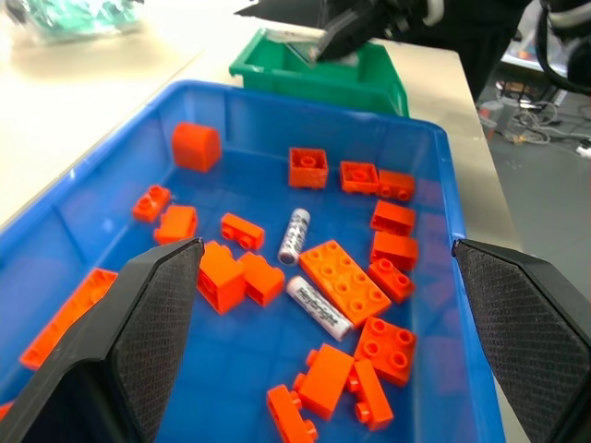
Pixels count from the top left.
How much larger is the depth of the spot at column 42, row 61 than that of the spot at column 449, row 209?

About 24.7 cm

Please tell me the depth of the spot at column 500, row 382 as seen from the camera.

About 7.8 cm

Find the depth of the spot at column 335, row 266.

About 24.0 cm

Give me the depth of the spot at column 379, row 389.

About 17.9 cm

